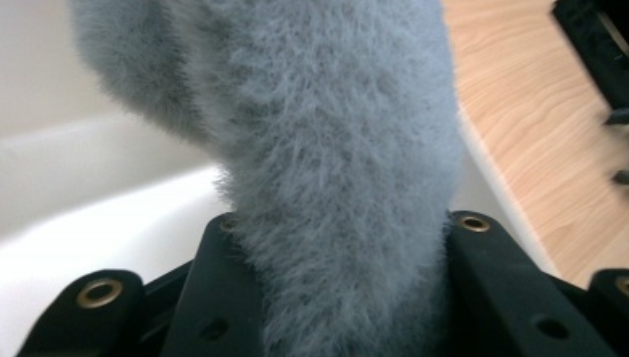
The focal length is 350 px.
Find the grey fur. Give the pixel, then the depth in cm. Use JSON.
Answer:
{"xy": [341, 193], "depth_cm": 6.2}

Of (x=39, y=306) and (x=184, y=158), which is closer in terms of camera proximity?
(x=39, y=306)

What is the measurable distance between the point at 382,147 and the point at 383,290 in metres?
0.026

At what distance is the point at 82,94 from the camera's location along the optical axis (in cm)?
22.1

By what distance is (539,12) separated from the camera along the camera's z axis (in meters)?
0.495

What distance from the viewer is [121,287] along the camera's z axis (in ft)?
0.208

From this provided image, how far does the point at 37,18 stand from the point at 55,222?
0.138m

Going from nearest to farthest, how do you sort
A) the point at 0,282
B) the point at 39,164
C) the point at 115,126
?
1. the point at 0,282
2. the point at 39,164
3. the point at 115,126

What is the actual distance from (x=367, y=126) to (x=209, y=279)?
0.131ft

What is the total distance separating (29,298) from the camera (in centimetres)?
17.8

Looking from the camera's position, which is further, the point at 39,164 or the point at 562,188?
the point at 562,188

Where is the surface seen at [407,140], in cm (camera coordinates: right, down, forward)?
(1.8, -0.7, 6.6)

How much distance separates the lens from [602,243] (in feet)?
1.216

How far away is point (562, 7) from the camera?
19.57 inches

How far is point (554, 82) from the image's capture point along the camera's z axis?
446 mm

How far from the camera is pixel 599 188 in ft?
1.325

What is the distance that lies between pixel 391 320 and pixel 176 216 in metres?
0.184

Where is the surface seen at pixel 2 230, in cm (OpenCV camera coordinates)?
(-16.7, 2.8, 18.3)
